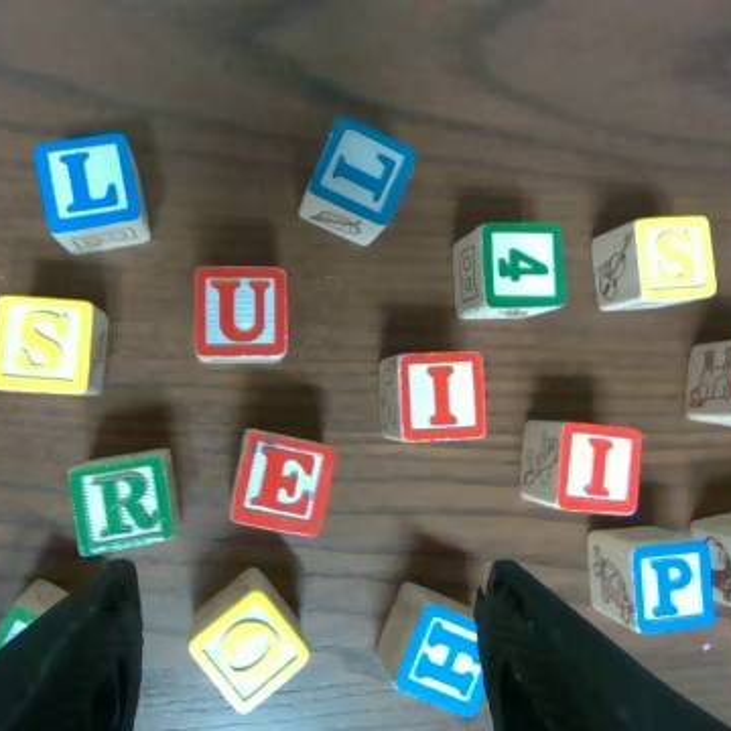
**How much higher or lower than the tool line is the block at (366, 161), as seen by the wrist camera? Answer in centimeters.**
up by 3.6

**The gripper must shift which way to line up with the block at (366, 161), left or right?**
right

**is the yellow-faced cube at (49, 331) left of the jaws
Write 1 for yes and 0 for no.**
1

**Would moving the gripper 8 cm in its pointing direction leave it still before the yellow-faced cube at (49, 331)? Write 1 for yes and 0 for no.**
1

